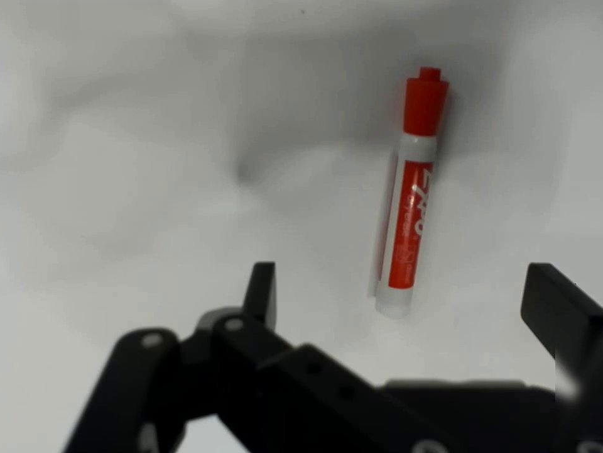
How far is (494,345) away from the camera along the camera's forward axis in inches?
10.57

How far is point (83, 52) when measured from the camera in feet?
0.664

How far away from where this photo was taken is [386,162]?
223mm

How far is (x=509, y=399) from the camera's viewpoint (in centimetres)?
9.1

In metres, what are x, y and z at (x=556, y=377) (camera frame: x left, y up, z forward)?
(-0.157, -0.093, 0.280)

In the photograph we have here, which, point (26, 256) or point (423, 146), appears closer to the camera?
point (423, 146)

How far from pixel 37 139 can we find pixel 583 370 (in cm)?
22.9

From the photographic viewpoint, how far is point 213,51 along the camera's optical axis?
0.665ft

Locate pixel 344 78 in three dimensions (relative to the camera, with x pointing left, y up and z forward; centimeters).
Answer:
(-1.9, 6.7, 20.7)

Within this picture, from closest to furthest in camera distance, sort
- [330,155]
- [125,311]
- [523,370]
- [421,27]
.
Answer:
1. [421,27]
2. [330,155]
3. [125,311]
4. [523,370]

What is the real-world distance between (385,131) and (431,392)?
147 mm

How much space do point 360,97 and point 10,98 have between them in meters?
0.156

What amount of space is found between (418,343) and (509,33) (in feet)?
0.550

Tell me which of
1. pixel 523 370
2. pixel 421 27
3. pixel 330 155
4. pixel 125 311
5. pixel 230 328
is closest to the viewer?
pixel 230 328

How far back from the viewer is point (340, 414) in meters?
0.079

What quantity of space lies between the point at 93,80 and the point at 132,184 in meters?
0.049

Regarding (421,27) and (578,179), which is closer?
(421,27)

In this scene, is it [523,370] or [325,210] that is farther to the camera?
[523,370]

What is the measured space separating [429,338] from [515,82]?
14.3 centimetres

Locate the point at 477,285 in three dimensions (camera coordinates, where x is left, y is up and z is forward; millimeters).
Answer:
(-97, -33, 251)

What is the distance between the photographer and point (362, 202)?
0.230m

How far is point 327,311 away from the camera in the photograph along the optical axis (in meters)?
0.256

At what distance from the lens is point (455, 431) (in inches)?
3.26
